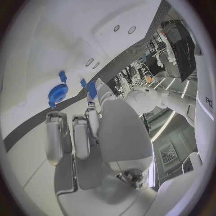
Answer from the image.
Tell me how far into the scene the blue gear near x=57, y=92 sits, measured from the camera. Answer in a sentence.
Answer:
It's roughly 13.3 cm from the lens.
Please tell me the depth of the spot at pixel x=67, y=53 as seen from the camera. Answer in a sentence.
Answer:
The camera is 7.1 cm from the spot at pixel x=67, y=53.
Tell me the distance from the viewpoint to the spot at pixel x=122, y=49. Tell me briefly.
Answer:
16.1 cm from the camera.
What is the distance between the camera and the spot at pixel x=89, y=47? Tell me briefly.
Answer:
About 9.2 cm.
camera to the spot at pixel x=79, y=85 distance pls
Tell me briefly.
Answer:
Maybe 23.0 cm.
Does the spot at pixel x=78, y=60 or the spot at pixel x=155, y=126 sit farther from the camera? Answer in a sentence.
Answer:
My answer is the spot at pixel x=155, y=126.
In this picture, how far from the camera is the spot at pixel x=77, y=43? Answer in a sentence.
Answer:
I'd say 6.8 cm.
